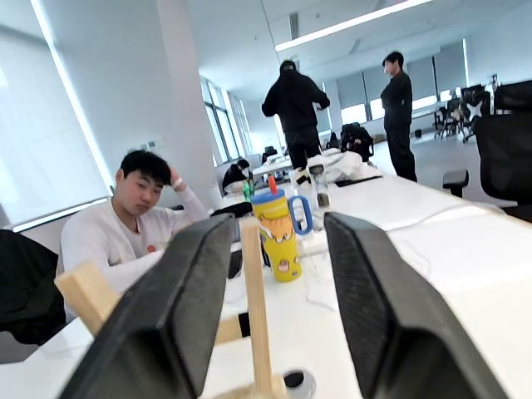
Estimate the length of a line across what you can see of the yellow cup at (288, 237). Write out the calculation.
True size ~ 20.7 cm
Edge pixels: (277, 193), (298, 276)
Size in the image = sqrt((298 - 277)**2 + (276 - 193)**2) = 86 px
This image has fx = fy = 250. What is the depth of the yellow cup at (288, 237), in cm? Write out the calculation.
Depth = focal length * true size / size in the image = 250 * 20.7 / 86 = 60.2 cm
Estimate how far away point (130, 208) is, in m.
1.00
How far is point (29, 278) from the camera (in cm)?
112.4
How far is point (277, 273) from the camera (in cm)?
60.4
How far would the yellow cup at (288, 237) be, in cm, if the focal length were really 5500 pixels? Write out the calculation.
Depth = focal length * true size / size in the image = 5500 * 20.7 / 86 = 1323.8 cm
